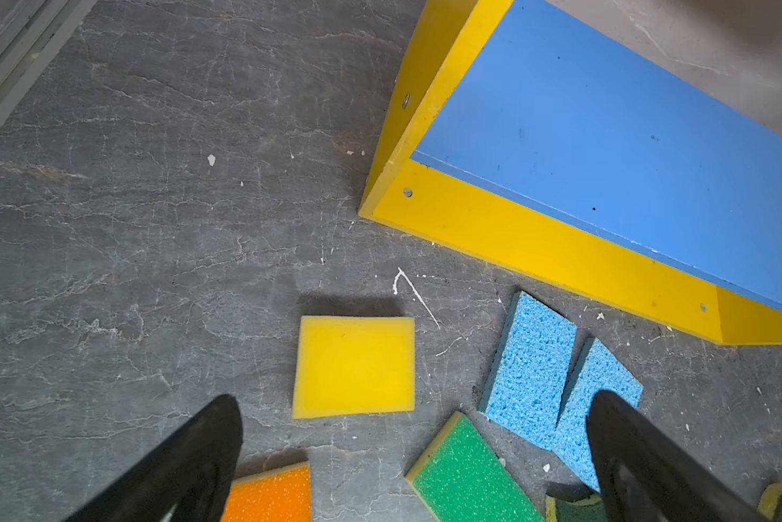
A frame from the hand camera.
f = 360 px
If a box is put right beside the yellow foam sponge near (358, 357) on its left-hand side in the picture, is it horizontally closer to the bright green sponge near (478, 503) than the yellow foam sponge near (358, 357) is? No.
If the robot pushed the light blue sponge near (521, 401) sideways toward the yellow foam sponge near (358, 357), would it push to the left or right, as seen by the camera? Left.
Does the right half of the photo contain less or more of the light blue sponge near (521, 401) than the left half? More.
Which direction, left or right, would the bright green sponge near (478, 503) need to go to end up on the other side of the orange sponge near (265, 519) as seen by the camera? Left.
